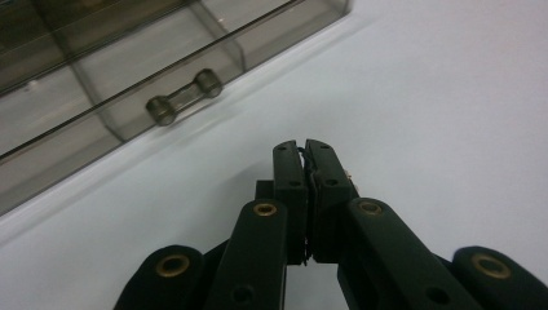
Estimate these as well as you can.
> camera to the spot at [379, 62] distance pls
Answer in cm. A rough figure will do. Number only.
16
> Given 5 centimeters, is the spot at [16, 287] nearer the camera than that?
Nope
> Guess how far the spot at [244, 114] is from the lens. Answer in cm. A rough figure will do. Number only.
15
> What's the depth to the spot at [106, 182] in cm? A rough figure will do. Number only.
13
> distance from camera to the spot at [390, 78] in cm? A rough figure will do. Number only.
15
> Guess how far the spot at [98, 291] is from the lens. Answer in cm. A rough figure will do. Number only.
11
